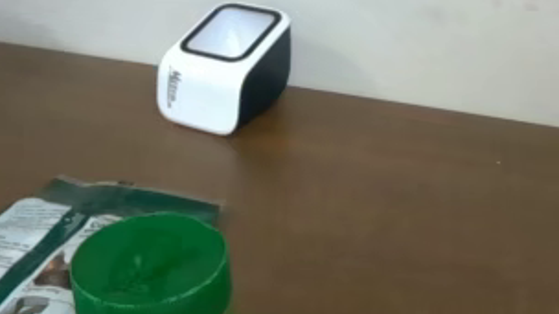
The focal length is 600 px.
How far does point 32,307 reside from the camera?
326mm

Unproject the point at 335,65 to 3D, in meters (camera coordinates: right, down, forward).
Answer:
(0.063, -0.099, 0.643)

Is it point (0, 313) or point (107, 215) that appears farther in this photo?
point (107, 215)

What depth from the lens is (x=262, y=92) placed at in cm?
58.4

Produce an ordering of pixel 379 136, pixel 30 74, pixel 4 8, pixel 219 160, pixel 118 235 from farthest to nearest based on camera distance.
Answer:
1. pixel 4 8
2. pixel 30 74
3. pixel 379 136
4. pixel 219 160
5. pixel 118 235

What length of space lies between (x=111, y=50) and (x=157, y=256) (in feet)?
1.71

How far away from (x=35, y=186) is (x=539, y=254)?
37.7cm

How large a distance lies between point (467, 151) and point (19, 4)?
558 mm

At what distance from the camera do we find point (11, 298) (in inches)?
13.39

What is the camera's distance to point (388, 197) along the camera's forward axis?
0.47 metres

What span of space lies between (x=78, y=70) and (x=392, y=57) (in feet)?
1.15

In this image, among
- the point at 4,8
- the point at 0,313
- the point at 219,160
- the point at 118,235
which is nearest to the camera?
the point at 118,235

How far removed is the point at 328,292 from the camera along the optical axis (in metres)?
0.37

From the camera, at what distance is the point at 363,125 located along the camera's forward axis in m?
0.58

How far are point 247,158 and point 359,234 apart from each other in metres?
0.14

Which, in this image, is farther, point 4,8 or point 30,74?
point 4,8

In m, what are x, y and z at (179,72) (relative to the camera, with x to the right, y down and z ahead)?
(-0.088, -0.076, 0.556)

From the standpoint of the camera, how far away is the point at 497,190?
0.48 metres

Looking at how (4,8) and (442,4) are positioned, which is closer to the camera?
(442,4)

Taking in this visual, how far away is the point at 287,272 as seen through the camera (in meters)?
0.39

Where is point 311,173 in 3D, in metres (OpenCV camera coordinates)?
(0.029, 0.014, 0.500)

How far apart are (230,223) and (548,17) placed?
35.9 cm

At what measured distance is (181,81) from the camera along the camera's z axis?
556 mm
